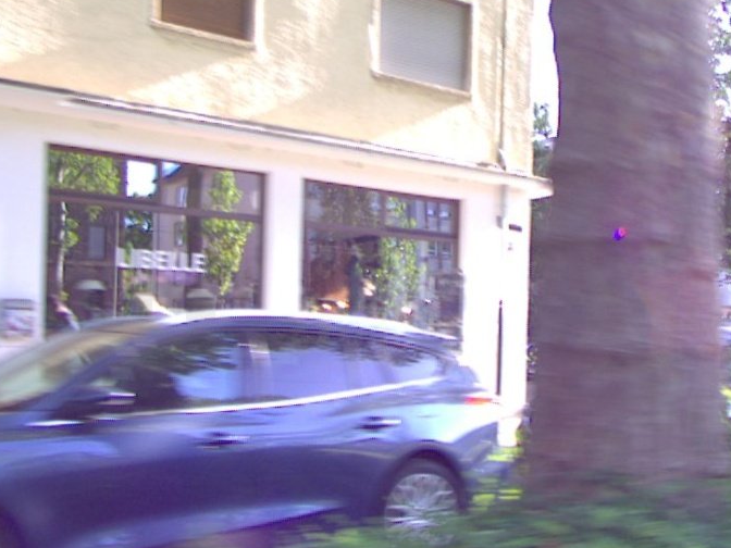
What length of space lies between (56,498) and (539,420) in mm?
2199

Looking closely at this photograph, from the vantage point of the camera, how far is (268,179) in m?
15.6

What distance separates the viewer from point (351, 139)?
15.7m

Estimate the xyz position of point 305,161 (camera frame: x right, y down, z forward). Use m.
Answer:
(-0.87, -1.56, 15.88)

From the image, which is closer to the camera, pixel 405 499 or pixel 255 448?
pixel 255 448

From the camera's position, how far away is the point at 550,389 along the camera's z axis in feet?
13.6

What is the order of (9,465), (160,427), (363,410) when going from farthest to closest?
(363,410)
(160,427)
(9,465)

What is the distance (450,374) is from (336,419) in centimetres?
94

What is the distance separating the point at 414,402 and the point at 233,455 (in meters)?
1.25

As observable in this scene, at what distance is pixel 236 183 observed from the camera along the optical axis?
67.5 feet

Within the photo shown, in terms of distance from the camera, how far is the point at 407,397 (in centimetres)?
625

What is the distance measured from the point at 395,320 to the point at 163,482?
1.91 meters

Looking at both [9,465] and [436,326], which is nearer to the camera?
[9,465]

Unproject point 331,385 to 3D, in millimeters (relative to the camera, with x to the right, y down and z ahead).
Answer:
(-188, 599, 5988)

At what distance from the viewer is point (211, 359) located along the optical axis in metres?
5.84

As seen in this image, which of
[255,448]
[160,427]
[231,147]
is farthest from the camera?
[231,147]

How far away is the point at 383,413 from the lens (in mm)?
6025

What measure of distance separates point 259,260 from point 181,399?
412 inches

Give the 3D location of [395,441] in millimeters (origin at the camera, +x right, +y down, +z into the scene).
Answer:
(168, 914, 6020)

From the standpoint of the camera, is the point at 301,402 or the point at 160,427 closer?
the point at 160,427

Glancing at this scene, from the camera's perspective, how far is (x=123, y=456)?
16.5ft

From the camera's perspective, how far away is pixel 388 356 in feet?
20.7

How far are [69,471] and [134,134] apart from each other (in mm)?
9838
